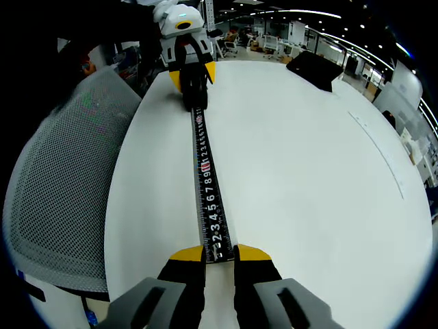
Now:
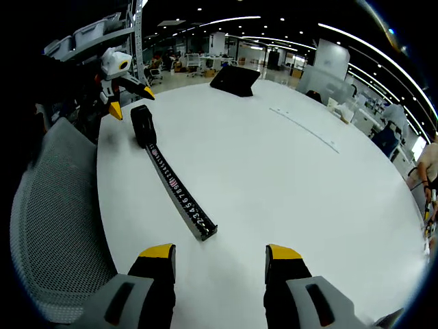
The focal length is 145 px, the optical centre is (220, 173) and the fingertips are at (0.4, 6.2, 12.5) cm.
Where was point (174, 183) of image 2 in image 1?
[207, 167]
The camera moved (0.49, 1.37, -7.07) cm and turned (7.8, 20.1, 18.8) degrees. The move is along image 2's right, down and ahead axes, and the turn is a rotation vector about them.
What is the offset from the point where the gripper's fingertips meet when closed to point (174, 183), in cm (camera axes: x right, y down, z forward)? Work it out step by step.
Same point in image 1: (207, 167)
Lens distortion: too large to triangulate
Depth ≈ 21.9 cm
Right of the camera ≈ -7.2 cm
Down from the camera ≈ 1.5 cm
Offset = (right, down, depth) - fingertips = (-7.2, 1.5, 21.9) - (0.4, 6.2, 12.5) = (-7.6, -4.7, 9.4) cm
Between the fingers? no
